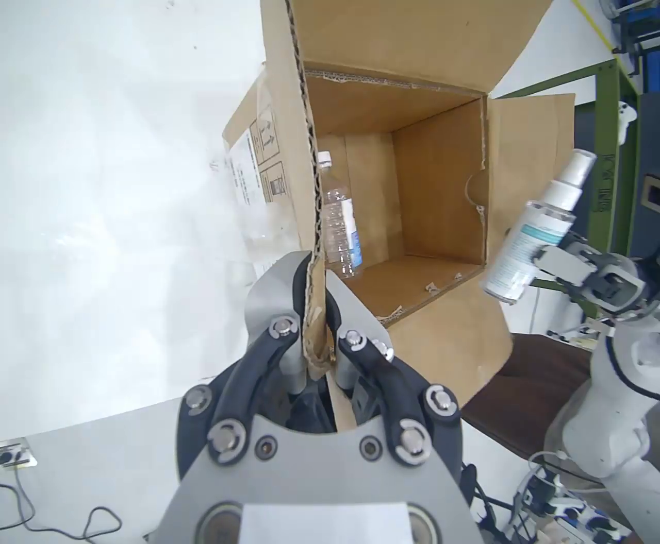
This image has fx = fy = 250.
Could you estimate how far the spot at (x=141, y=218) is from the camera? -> 286 millimeters, roughly.
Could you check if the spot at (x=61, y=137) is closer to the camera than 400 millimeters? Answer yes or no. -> yes
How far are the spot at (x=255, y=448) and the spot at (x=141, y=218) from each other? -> About 323 millimeters, straight-line.
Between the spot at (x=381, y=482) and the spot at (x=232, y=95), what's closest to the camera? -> The spot at (x=381, y=482) is in front.
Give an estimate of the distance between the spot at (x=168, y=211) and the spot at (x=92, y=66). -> My estimate is 174 millimeters.
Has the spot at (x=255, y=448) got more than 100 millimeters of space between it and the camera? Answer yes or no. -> no
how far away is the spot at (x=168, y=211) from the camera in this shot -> Close to 299 millimeters.
